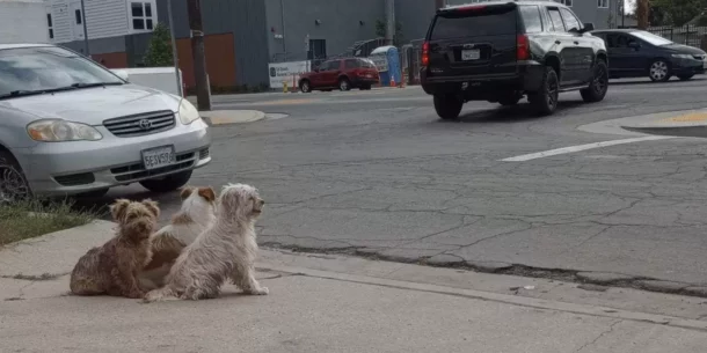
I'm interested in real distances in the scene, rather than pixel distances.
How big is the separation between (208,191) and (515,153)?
6111mm

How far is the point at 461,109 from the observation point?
56.2 ft

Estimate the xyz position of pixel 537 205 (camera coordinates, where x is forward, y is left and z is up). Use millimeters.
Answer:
(7542, -1684, -265)

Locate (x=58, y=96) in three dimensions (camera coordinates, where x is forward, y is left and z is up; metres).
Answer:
(8.19, 2.98, 0.81)

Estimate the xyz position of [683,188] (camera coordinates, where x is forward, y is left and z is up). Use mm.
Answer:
(7882, -3150, -110)

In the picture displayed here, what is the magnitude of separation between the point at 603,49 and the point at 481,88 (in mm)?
4518

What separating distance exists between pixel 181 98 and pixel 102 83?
874mm

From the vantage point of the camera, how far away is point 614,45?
935 inches

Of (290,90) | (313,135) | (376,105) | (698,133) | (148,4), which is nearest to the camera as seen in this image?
(698,133)

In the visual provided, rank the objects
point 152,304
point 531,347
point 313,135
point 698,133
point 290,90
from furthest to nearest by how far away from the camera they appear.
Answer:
1. point 290,90
2. point 313,135
3. point 698,133
4. point 152,304
5. point 531,347

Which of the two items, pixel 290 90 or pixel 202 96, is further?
pixel 290 90

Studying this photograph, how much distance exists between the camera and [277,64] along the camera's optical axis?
145 feet

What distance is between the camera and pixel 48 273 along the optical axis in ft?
19.7

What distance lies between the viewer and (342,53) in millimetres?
49487

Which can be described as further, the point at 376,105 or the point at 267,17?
the point at 267,17

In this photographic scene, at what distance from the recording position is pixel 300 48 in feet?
156

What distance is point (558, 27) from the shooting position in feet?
51.5

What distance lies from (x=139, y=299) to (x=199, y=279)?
438 mm

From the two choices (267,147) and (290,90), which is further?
(290,90)

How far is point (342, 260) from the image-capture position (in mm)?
6342

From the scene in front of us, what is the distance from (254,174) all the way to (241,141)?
4218 millimetres

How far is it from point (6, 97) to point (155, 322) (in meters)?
4.53

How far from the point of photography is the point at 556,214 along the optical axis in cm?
715
